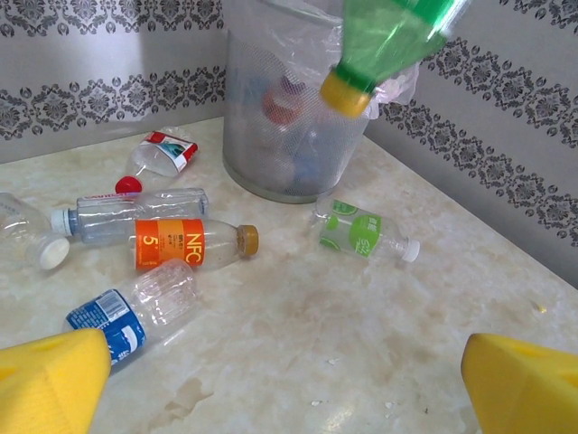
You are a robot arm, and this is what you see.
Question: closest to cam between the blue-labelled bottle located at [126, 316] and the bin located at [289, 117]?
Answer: the blue-labelled bottle

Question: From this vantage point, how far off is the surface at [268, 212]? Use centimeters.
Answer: 54.9 cm

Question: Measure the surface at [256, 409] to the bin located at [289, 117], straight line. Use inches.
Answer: 13.4 in

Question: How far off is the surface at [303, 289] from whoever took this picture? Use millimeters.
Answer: 462 mm

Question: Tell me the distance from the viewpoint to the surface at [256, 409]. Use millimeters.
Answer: 348 mm

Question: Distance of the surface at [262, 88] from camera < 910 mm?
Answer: yes

